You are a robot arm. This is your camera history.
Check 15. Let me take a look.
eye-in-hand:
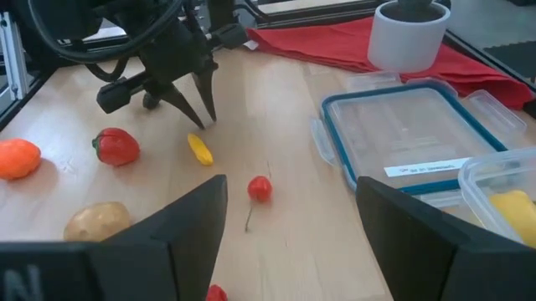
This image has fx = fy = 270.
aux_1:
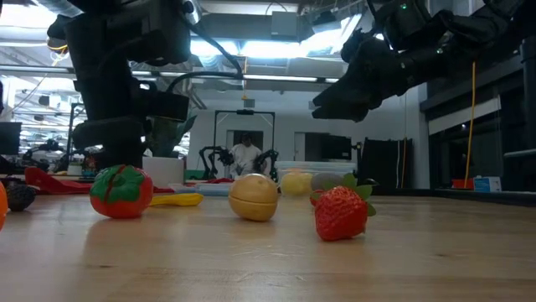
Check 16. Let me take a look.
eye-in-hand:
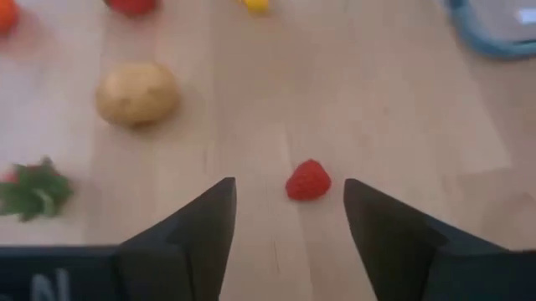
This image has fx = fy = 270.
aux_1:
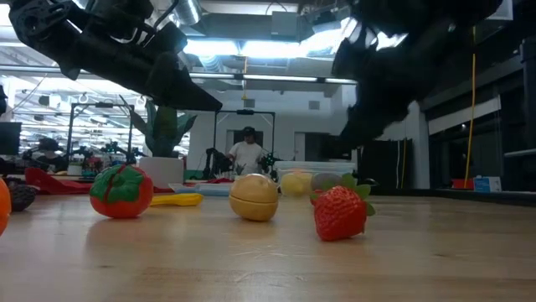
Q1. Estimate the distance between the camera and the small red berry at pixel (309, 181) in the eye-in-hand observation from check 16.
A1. approx. 16.3 cm

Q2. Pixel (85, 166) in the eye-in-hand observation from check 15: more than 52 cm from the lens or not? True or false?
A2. false

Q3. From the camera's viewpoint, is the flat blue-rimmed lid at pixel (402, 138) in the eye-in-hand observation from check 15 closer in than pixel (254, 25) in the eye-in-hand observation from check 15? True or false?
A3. true

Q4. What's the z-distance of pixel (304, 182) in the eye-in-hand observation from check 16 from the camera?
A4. approx. 16.4 cm

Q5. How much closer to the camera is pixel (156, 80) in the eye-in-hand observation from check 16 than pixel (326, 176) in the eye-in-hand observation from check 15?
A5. 11.5 cm

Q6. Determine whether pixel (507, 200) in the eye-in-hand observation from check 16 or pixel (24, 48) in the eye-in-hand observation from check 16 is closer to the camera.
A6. pixel (507, 200) in the eye-in-hand observation from check 16

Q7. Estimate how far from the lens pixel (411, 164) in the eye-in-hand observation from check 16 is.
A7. approx. 17.7 cm

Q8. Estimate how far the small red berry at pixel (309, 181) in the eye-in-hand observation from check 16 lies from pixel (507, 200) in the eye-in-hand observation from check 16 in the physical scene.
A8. approx. 12.3 cm

